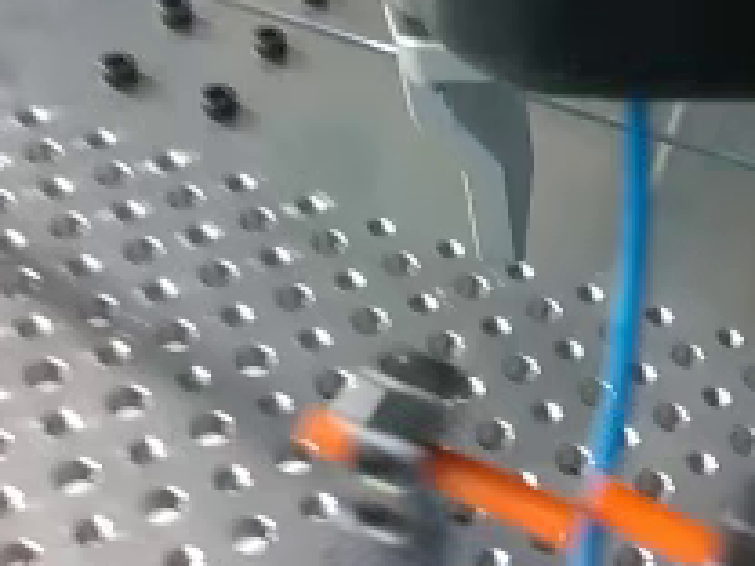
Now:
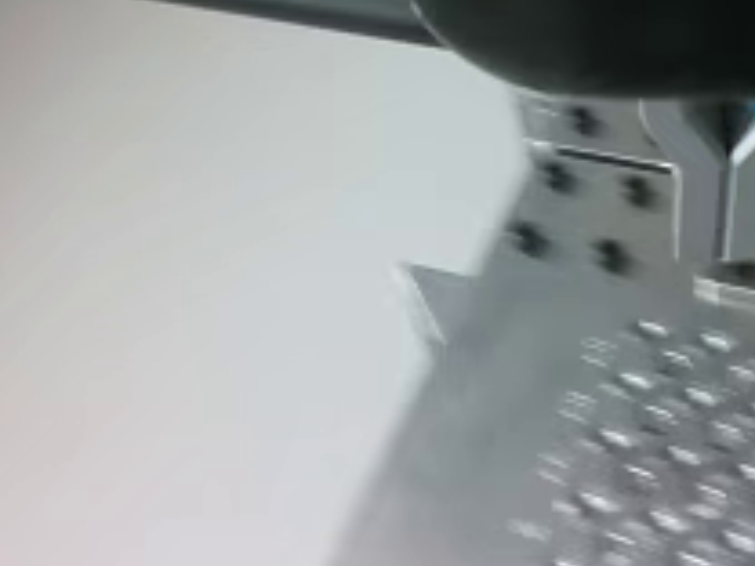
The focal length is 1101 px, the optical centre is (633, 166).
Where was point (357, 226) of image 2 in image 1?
out of view
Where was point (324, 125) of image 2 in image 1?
out of view
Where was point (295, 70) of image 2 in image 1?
out of view
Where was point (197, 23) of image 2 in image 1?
out of view
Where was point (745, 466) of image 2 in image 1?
out of view
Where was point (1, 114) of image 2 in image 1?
out of view
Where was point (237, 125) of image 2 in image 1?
out of view
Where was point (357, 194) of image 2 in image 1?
out of view
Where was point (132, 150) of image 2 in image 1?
out of view
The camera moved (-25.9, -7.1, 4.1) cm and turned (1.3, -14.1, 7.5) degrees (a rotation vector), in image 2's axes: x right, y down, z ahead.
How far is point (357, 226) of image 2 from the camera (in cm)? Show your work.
In image 1: out of view, so can't triangulate
Depth by eye ~ 135.6 cm
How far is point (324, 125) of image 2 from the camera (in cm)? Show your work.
In image 1: out of view, so can't triangulate
Depth by eye ~ 148.6 cm
